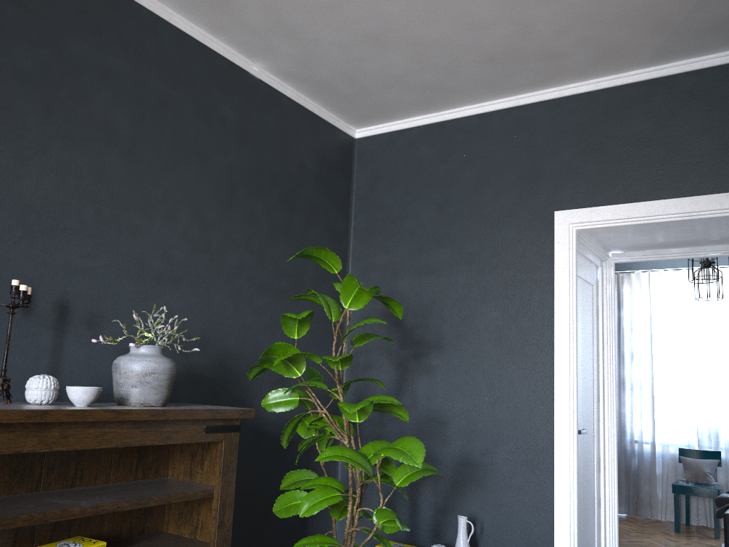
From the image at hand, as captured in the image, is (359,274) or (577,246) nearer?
(577,246)

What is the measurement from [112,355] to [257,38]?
5.63 ft

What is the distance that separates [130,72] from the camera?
9.40 feet

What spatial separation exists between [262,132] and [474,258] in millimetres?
1406

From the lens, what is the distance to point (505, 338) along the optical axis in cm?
357

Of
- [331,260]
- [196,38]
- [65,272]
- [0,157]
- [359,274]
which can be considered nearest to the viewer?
[0,157]

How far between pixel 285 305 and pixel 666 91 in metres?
2.33

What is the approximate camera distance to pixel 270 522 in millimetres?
3457

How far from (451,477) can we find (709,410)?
4669 mm

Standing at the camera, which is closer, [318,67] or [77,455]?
[77,455]

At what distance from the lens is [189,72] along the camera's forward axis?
3.16 meters

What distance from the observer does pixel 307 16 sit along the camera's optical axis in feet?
10.0

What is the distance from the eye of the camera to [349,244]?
4.26 meters

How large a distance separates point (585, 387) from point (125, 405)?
102 inches

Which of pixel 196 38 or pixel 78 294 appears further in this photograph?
pixel 196 38

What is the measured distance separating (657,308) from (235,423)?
6.13m

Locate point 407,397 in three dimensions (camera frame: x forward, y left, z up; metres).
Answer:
(3.84, -0.26, -0.74)

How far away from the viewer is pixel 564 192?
3.54 m

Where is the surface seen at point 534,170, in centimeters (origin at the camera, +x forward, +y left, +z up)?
(365, -96, 58)

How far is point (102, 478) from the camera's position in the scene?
258 cm

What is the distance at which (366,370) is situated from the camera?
402cm

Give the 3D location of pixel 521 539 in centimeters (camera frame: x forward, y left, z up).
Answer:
(333, -82, -139)

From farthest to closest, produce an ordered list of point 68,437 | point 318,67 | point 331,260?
point 318,67
point 331,260
point 68,437
